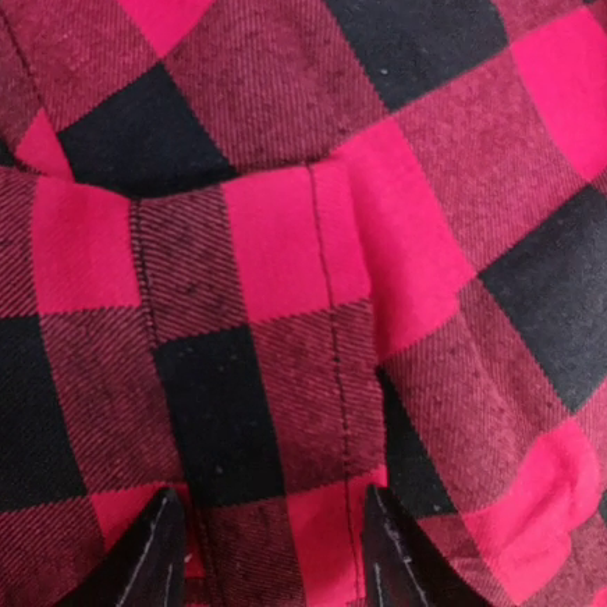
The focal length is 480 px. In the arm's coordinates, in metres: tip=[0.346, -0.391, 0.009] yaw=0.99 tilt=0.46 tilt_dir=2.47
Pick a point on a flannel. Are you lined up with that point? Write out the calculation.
Flannel: pixel (270, 227)
Going straight down, the gripper lands at: (273, 506)
Gap right in the image ≈ -0.002 m
Gap up in the image ≈ 0.059 m
Image right, in the arm's axes = (cos(yaw), sin(yaw)) = (cos(0.99), sin(0.99)) = (0.549, 0.836)
Image up, in the arm's axes = (-sin(yaw), cos(yaw)) = (-0.836, 0.549)
Move = gap right × image right + gap up × image up = -0.002 × (0.549, 0.836) + 0.059 × (-0.836, 0.549) = (-0.050, 0.031) m
New position = tip + move = (0.346, -0.391) + (-0.050, 0.031) = (0.296, -0.360) m
Distance to move = √((-0.050)² + 0.031²) = 0.059 m
Lined up (within 0.02 m)? 0.059 ≥ 0.02, so no
